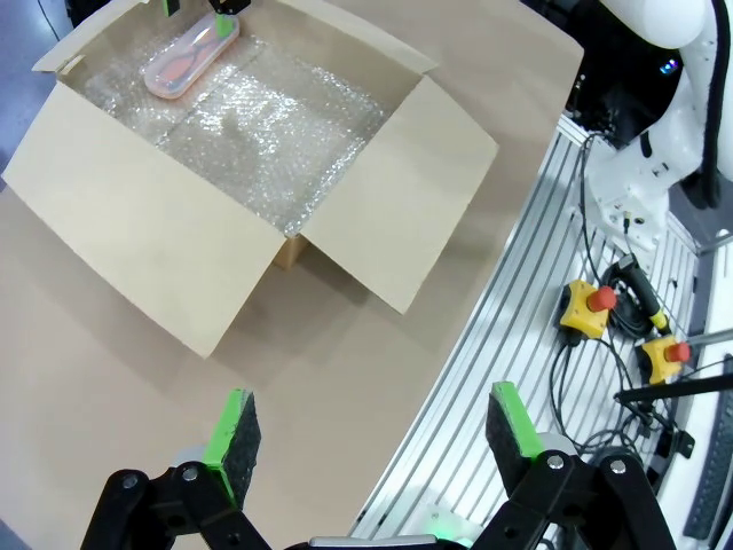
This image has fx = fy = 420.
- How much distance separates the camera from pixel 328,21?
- Roughly 437 millimeters.
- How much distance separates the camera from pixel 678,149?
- Roughly 544 millimeters.
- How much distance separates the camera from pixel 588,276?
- Roughly 711 millimeters.
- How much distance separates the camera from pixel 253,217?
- Roughly 347 millimeters.
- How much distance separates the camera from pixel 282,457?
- Roughly 394 millimeters.
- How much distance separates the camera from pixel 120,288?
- Roughly 337 millimeters.
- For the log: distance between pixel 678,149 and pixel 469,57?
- Roughly 397 millimeters.
